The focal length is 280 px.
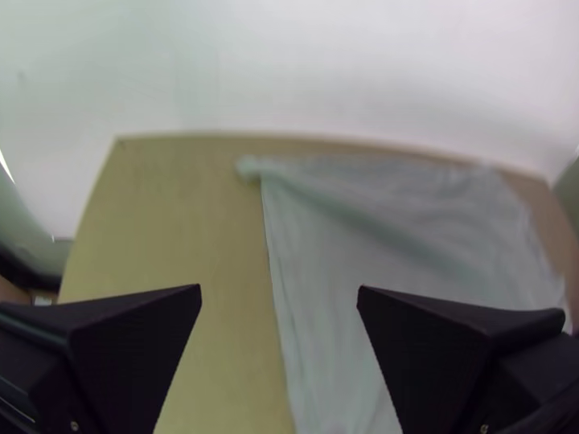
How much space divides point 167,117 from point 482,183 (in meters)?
0.68

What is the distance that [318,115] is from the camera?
49.9 centimetres

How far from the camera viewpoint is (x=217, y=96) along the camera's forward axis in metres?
0.44

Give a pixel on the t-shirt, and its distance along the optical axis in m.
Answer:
(412,264), 0.355 m

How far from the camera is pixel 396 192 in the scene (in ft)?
1.49

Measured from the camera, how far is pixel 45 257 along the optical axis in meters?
0.76

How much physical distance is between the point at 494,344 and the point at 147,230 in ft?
1.26

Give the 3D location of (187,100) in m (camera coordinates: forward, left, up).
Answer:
(0.441, 0.179, 0.210)

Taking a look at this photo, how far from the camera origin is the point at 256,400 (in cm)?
24.4

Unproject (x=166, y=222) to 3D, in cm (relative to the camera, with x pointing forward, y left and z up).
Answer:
(35.6, 16.8, -0.7)

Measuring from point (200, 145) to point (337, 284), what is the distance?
12.67 inches

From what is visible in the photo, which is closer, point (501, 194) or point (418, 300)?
point (418, 300)

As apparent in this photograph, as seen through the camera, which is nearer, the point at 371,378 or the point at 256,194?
the point at 371,378

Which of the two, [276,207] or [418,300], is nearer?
[418,300]

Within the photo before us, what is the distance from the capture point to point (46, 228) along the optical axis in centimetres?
64.7

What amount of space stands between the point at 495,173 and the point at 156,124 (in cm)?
79.4

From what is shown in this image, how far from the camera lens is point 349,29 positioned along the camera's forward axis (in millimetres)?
365

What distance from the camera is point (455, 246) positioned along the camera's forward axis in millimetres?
385
